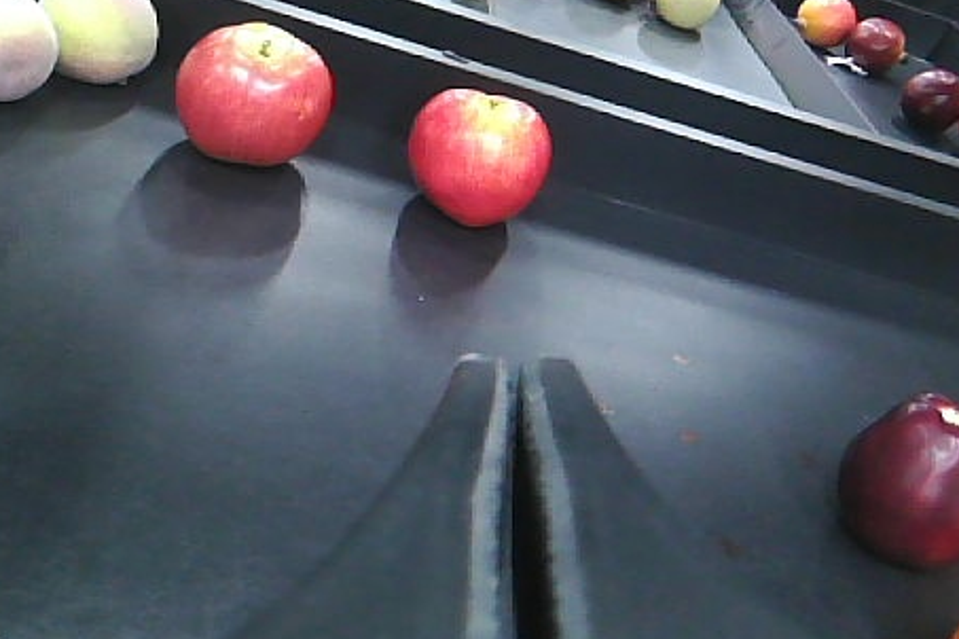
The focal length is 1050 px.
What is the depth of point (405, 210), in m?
0.725
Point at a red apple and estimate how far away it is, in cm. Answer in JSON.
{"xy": [252, 85], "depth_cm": 65.9}
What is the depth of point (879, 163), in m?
0.953
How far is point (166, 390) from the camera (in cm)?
49.7
